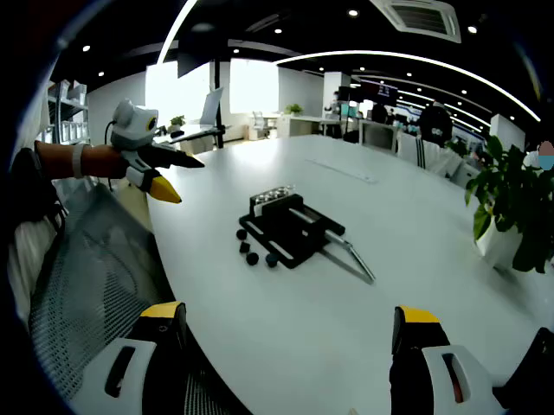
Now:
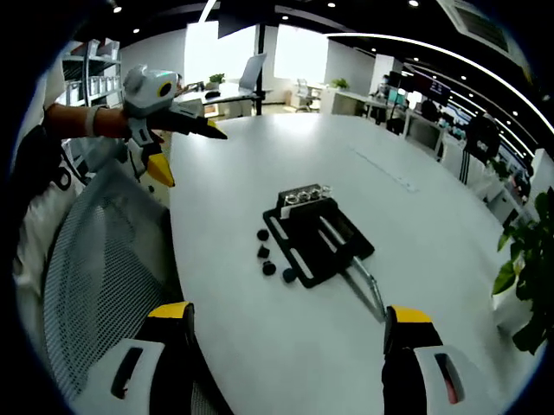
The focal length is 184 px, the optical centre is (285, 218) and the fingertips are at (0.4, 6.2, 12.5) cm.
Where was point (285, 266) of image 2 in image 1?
[266, 253]
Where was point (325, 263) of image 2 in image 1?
[301, 246]
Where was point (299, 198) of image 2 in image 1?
[267, 197]
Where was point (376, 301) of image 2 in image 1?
[357, 263]
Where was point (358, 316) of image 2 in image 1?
[344, 282]
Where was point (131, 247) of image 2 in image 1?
[121, 268]
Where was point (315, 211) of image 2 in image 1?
[284, 205]
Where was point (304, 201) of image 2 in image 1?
[272, 199]
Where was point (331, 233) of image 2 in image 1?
[301, 218]
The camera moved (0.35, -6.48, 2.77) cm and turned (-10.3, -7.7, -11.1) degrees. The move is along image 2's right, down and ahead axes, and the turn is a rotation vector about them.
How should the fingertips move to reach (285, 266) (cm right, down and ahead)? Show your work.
Match in image 1: (266, 253)
Lens distortion: small
Corrected for the turn = (266, 253) rotated by (10.3, 7.7, 11.1) degrees = (288, 218)
Shift in y = 218 - 266 = -48 px
Pixels from centre = 218 - 218 = 0 px
Depth = (focal length × move down - pixels from centre × move ahead) / shift = (184 × (-6.48) - 0 × 2.77) / (-48) = (-1192.32 - 0) / (-48) = -1192.32 / (-48) = 24.8 cm
Right of the camera = (x - centre x) × depth / focal length = (285 - 285) × 24.8 / 184 = 0.0 cm
Down from the camera = (y - centre y) × depth / focal length = (266 - 218) × 24.8 / 184 = 6.5 cm
Offset = (right, down, depth) - fingertips = (0.0, 6.5, 24.8) - (0.4, 6.2, 12.5) = (-0.4, 0.3, 12.3) cm
Is that point where the fingertips would close? no
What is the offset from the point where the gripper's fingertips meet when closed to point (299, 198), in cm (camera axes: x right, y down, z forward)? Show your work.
Match in image 1: (267, 197)
Lens distortion: small
Corrected for the turn = (267, 197) rotated by (10.3, 7.7, 11.1) degrees = (299, 162)
Shift in y = 162 - 198 = -36 px
Pixels from centre = 162 - 218 = -56 px
Depth = (focal length × move down - pixels from centre × move ahead) / shift = (184 × (-6.48) - (-56) × 2.77) / (-36) = (-1192.32 - (-155.12)) / (-36) = -1037.2 / (-36) = 28.8 cm
Right of the camera = (x - centre x) × depth / focal length = (299 - 285) × 28.8 / 184 = 2.2 cm
Down from the camera = (y - centre y) × depth / focal length = (198 - 218) × 28.8 / 184 = -3.1 cm
Offset = (right, down, depth) - fingertips = (2.2, -3.1, 28.8) - (0.4, 6.2, 12.5) = (1.8, -9.3, 16.3) cm
Is that point where the fingertips would close? no
